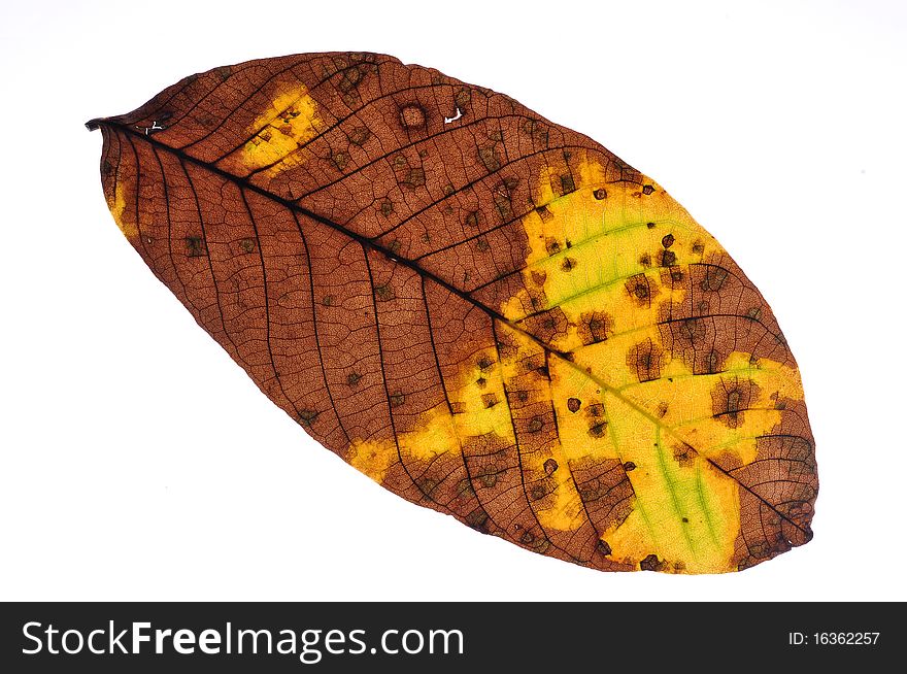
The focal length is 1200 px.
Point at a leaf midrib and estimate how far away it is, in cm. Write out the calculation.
Position in the image: (427, 273)
Edge pixels: (102, 119), (803, 531)
Apparent span = sqrt((803 - 102)^2 + (531 - 119)^2) = 813 px
True span ≈ 13.1 cm
Depth = focal length * true span / apparent span = 1200 * 13.1 / 813 = 19.3 cm
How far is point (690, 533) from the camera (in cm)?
20.7
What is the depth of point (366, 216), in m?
0.194
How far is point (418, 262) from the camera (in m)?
0.195
